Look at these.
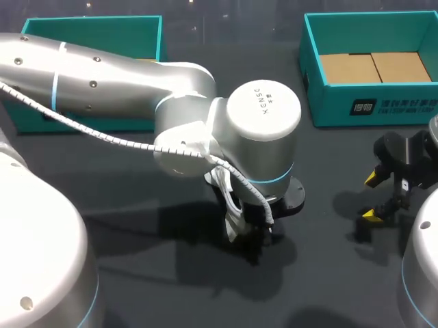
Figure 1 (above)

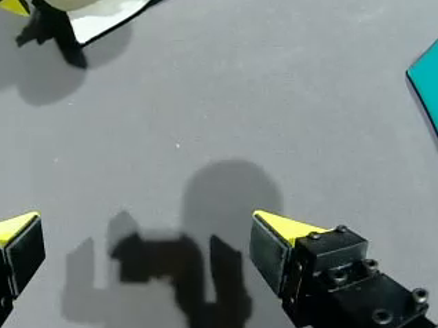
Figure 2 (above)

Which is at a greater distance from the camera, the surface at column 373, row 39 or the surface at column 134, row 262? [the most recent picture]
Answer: The surface at column 373, row 39
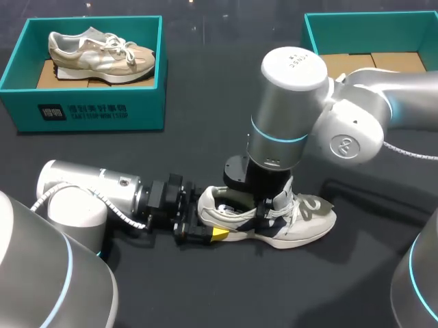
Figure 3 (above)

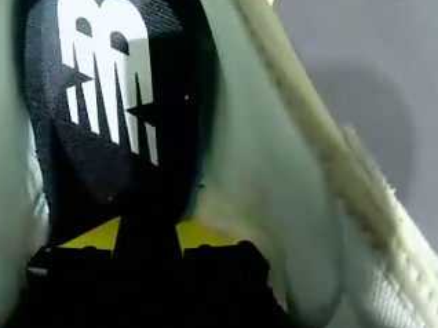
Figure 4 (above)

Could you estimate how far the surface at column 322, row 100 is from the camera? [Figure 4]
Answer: 14.0 centimeters
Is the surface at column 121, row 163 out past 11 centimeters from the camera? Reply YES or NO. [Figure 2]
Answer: YES
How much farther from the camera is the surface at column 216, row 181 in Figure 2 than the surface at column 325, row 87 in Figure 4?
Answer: 8.0 centimeters
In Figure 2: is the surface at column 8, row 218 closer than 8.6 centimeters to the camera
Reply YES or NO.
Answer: NO
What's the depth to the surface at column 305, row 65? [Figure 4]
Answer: 13.7 centimeters
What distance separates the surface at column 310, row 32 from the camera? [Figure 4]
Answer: 13.5 centimeters
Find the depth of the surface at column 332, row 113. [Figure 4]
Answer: 14.1 centimeters
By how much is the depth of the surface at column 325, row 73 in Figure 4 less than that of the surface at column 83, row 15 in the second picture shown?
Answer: 8.3 centimeters
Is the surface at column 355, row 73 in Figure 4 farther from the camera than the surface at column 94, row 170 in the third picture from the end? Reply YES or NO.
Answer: NO
